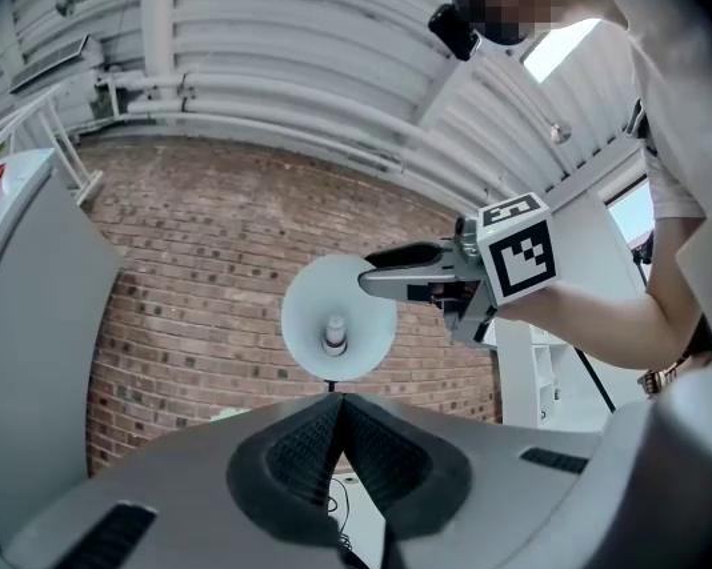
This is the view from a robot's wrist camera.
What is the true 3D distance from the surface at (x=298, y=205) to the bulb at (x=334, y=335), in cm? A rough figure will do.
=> About 97 centimetres apart.
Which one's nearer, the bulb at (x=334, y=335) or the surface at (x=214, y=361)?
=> That's the bulb at (x=334, y=335).
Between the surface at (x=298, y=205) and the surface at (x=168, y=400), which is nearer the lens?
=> The surface at (x=168, y=400) is in front.
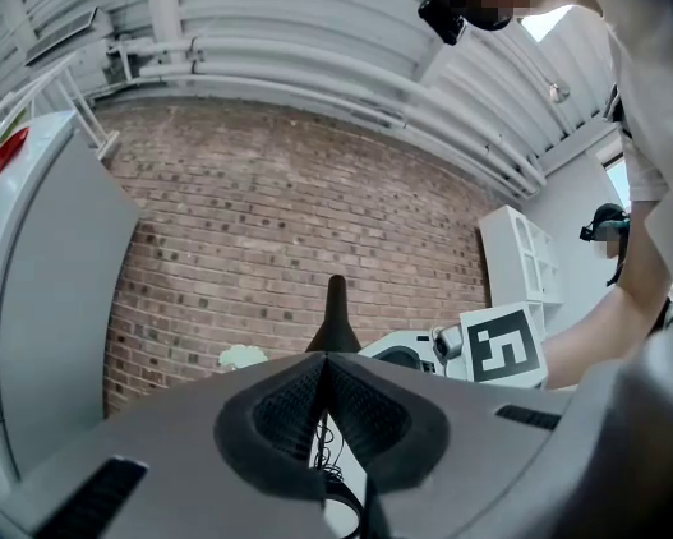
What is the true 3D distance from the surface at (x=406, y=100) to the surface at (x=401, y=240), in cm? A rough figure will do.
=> About 104 centimetres apart.
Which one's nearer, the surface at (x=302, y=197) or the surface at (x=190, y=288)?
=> That's the surface at (x=190, y=288).
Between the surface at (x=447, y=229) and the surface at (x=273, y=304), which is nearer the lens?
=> The surface at (x=273, y=304) is in front.
